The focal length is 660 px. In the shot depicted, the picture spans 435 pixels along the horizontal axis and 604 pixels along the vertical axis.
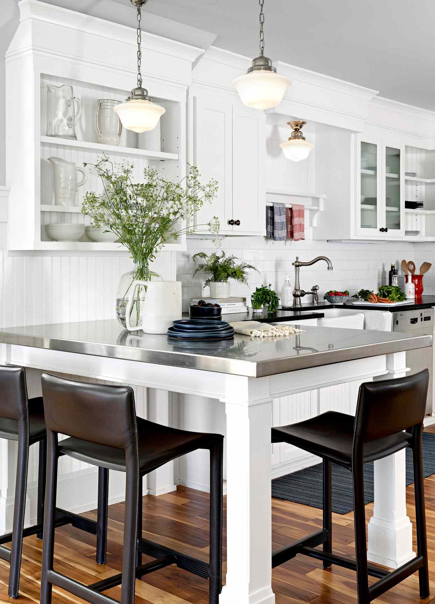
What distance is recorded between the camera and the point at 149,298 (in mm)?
2691

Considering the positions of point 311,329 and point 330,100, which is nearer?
point 311,329

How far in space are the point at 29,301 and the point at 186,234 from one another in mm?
1188

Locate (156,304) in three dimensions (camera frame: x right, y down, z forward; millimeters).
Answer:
(-250, 9, 2697)

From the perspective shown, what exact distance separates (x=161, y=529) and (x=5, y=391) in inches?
46.6

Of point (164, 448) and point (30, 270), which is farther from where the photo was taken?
point (30, 270)

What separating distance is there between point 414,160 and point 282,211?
7.40 ft

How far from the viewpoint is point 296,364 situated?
6.92ft

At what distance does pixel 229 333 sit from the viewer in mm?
2545

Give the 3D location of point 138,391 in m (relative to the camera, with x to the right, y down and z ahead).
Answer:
(-0.44, 0.50, 3.66)

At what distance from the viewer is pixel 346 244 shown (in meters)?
5.85

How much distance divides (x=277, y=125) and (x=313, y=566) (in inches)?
134

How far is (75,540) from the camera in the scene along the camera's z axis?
3.11m

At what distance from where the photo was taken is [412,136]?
609 cm

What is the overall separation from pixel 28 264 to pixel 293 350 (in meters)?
1.59

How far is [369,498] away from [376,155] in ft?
10.2

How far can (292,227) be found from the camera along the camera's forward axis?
16.9ft

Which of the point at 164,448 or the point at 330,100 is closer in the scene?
the point at 164,448

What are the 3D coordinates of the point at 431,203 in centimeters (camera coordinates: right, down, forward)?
(211, -97, 650)

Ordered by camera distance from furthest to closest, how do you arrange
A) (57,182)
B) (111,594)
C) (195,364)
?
(57,182)
(111,594)
(195,364)

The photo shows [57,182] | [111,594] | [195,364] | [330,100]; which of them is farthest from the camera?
[330,100]

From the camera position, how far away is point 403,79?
16.4 ft

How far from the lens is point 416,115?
6.08m
